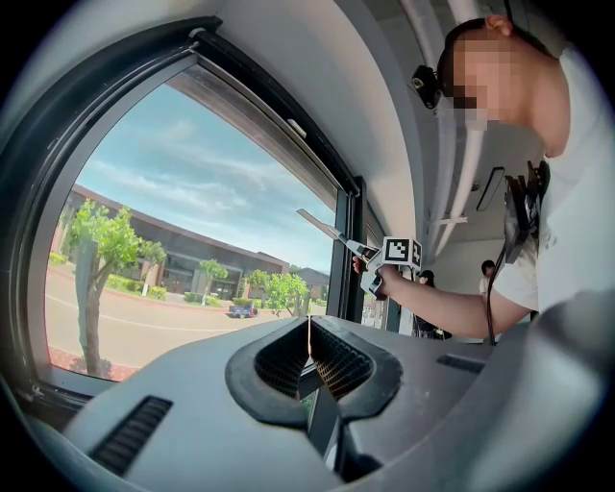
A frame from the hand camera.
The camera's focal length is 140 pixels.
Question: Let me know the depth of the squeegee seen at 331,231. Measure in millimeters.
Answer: 495 millimeters

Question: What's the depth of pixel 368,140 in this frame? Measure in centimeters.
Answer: 51.3 centimeters

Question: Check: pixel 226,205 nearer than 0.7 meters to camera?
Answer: Yes

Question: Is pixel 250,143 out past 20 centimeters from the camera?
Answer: Yes

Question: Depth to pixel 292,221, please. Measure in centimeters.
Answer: 47.8 centimeters

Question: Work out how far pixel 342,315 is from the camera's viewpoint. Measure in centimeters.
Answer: 52.5 centimeters

